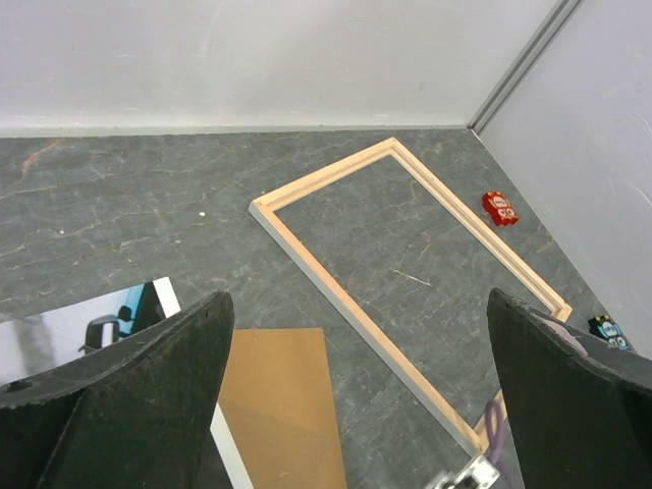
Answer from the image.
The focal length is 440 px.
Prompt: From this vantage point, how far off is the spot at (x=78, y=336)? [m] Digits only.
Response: 0.459

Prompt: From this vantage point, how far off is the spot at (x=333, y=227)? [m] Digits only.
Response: 0.657

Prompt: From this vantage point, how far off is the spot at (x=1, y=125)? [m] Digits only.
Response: 0.574

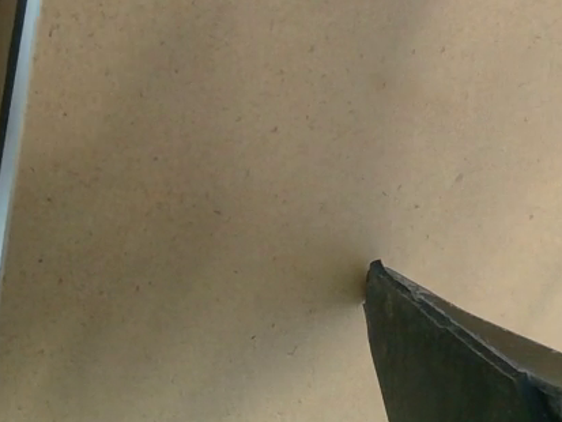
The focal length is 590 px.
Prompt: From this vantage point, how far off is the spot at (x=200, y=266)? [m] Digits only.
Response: 0.134

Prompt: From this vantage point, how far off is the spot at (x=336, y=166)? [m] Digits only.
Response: 0.146

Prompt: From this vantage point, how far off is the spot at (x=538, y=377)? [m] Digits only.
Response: 0.084

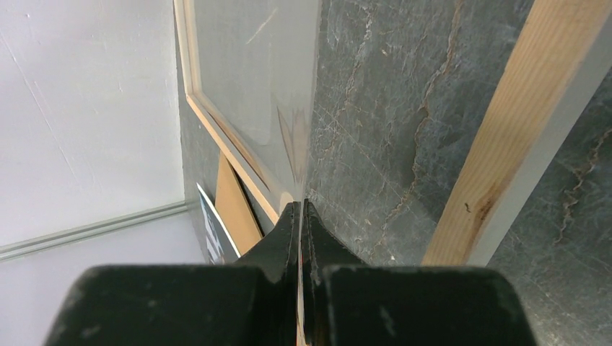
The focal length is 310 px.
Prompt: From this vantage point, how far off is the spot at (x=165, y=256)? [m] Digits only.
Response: 0.888

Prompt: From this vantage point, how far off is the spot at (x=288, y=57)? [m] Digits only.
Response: 0.218

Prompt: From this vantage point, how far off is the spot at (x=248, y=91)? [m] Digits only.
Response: 0.295

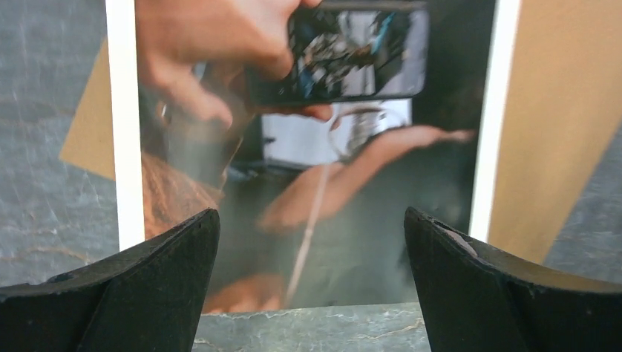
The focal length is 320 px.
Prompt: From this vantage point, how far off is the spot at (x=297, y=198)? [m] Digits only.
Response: 0.252

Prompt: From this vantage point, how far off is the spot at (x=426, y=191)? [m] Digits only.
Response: 0.267

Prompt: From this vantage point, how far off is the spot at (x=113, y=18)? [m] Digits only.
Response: 0.210

